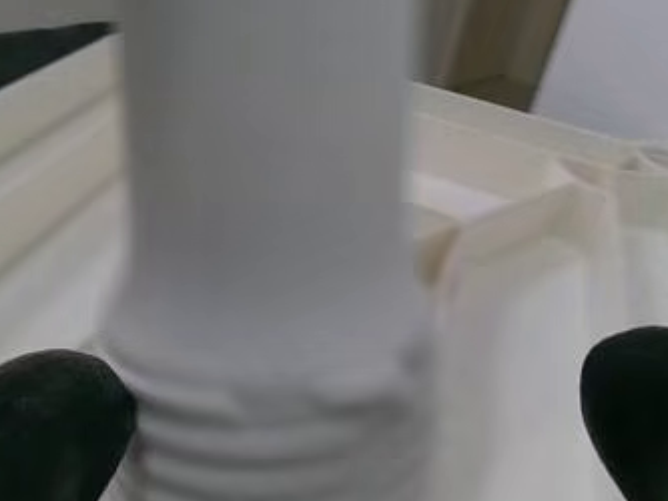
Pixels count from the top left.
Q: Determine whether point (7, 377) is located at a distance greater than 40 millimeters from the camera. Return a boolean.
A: True
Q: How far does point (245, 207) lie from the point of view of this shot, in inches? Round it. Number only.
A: 4
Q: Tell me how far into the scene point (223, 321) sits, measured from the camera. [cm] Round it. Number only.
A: 9
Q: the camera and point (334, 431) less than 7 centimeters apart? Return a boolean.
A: False
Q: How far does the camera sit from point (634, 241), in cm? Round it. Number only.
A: 40
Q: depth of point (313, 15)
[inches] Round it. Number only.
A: 3
